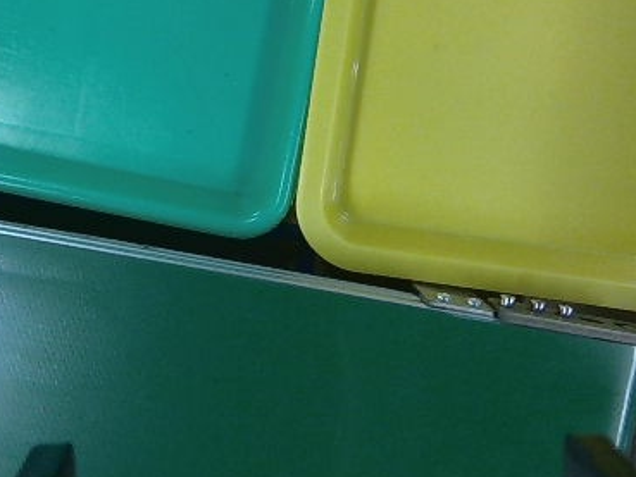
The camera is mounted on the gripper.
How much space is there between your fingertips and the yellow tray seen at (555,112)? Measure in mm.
Around 329 mm to the yellow tray seen at (555,112).

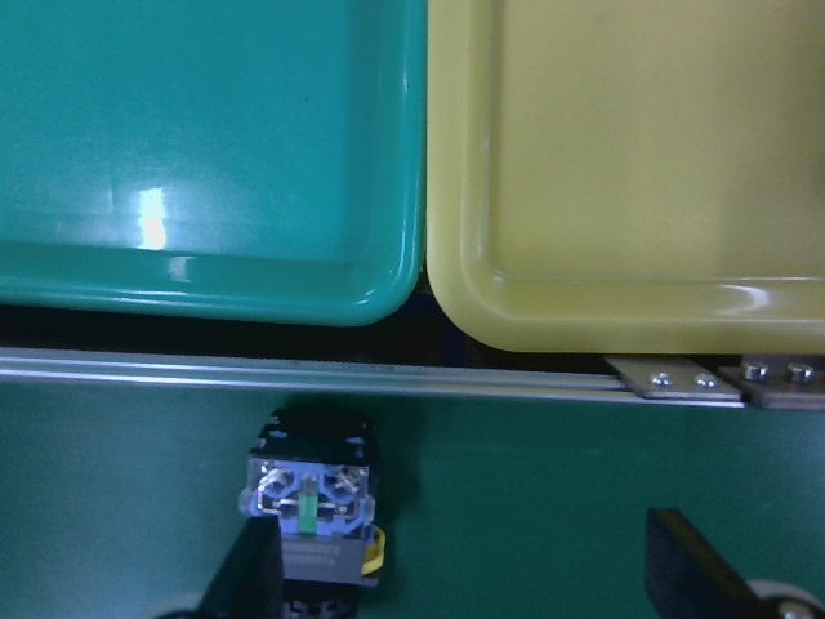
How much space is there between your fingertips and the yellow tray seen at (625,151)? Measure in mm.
Around 158 mm to the yellow tray seen at (625,151).

